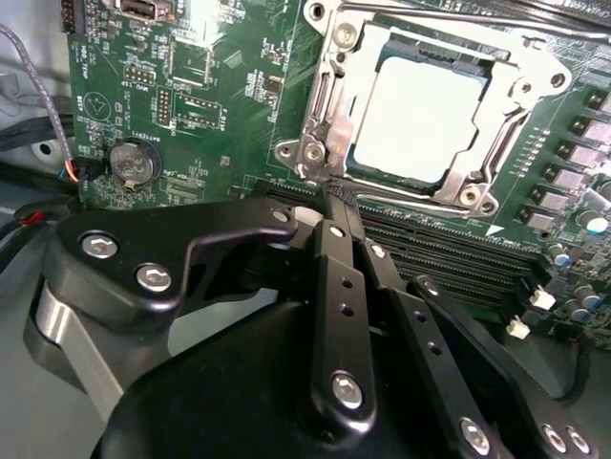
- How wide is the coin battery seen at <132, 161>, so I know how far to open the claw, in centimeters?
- I'd estimate 2.2 centimeters.
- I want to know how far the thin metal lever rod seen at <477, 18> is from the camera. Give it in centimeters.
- Around 13.3 centimeters.
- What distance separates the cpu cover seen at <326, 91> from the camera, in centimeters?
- 14.6 centimeters, roughly.
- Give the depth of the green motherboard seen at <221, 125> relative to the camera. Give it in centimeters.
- The green motherboard seen at <221, 125> sits about 16.4 centimeters away.
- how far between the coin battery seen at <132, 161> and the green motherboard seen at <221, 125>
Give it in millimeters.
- roughly 44 millimeters
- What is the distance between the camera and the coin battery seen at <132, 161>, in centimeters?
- The coin battery seen at <132, 161> sits about 17.0 centimeters away.
